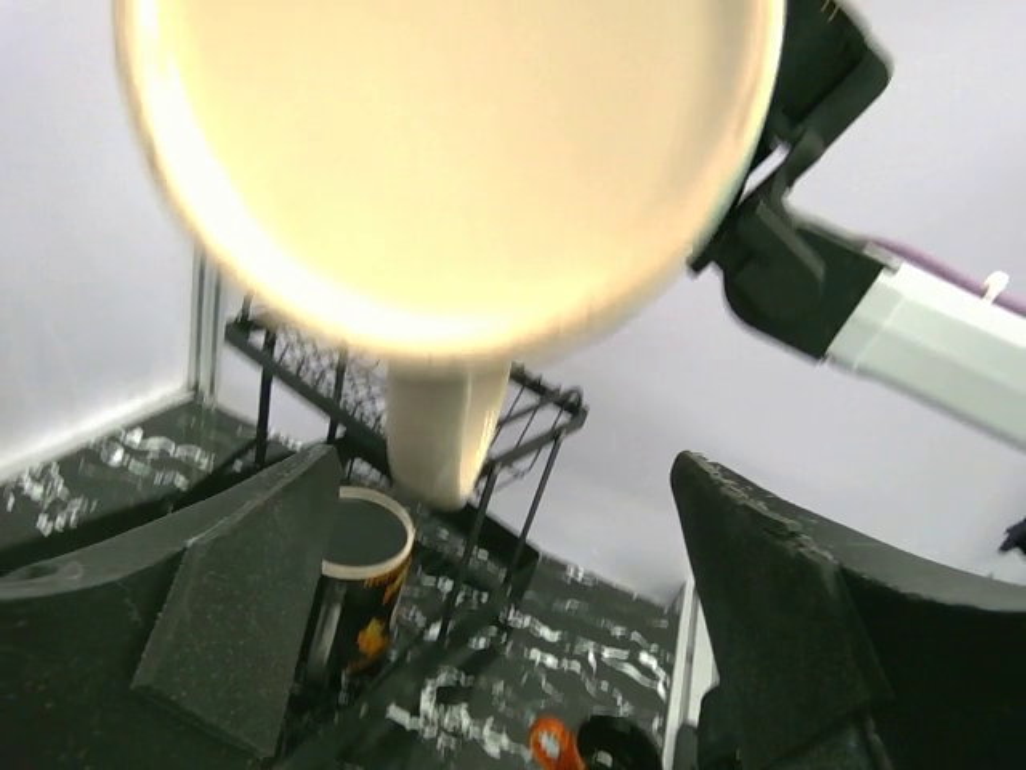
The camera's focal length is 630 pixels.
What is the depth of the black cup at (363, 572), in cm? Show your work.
Real span ≈ 16.4 cm
Opposite edges: (336, 687), (382, 495)
Apparent span = √((382 − 336)² + (687 − 495)²) = 197 px
Distance = focal length × real span ÷ apparent span = 630 × 16.4 ÷ 197 = 52.4 cm
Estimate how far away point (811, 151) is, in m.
0.278
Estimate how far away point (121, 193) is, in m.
0.681
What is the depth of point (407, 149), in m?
0.072
